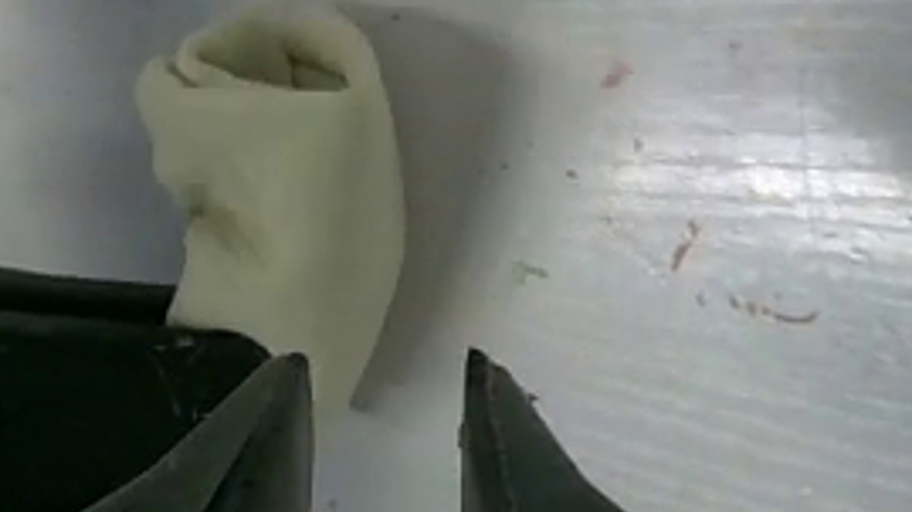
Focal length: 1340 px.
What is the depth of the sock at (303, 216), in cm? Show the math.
Real size: about 3.6 cm
Endpoints: (186, 233), (404, 202)
Size in the image = sqrt((404 - 186)^2 + (233 - 202)^2) = 220 px
Depth = focal length * real size / size in the image = 1340 * 3.6 / 220 = 21.9 cm
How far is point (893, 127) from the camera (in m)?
0.17
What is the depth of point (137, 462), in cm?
22.4
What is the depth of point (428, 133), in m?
0.23
